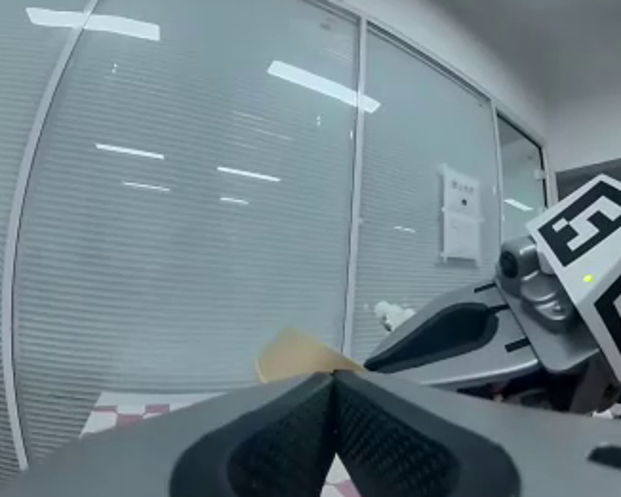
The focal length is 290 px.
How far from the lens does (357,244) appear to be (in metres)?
1.06

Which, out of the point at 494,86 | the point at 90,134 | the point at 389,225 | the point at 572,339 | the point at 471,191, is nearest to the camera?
the point at 572,339

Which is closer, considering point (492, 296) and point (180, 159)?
point (492, 296)

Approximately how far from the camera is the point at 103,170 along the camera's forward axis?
0.72 meters

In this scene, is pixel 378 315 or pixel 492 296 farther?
pixel 378 315

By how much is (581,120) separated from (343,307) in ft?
8.61

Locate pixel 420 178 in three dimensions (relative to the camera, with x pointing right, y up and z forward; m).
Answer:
(0.500, 0.320, 1.230)

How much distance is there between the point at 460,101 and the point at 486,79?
48.9cm

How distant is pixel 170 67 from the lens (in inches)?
31.16

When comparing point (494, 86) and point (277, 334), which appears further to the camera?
point (494, 86)

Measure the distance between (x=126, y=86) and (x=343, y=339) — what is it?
1122 mm

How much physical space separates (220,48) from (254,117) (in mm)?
293

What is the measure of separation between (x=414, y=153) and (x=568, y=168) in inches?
72.50

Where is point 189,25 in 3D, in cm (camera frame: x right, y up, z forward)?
(-44.1, 77.9, 81.1)

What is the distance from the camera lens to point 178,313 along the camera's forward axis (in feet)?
2.64

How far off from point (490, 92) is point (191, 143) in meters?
1.89

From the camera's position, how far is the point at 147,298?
30.35 inches

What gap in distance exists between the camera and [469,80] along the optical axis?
4.729 feet

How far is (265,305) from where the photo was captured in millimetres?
919

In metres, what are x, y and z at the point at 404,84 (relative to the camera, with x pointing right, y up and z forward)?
(0.455, 0.796, 1.222)

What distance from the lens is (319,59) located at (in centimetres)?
102.6

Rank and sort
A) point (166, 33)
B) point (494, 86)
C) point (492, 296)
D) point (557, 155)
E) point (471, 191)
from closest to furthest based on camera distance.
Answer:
1. point (492, 296)
2. point (166, 33)
3. point (471, 191)
4. point (494, 86)
5. point (557, 155)

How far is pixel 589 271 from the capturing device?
0.353ft
